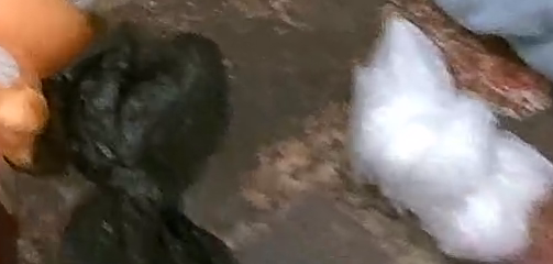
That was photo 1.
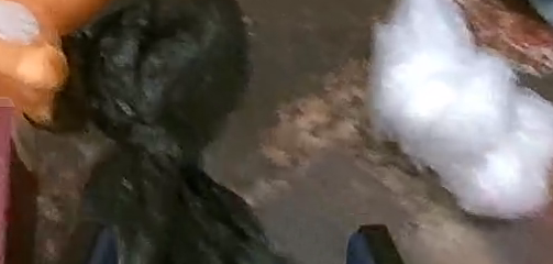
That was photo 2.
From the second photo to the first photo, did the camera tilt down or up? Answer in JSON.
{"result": "up"}

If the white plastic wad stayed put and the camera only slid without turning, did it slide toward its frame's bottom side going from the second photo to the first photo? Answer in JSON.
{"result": "no"}

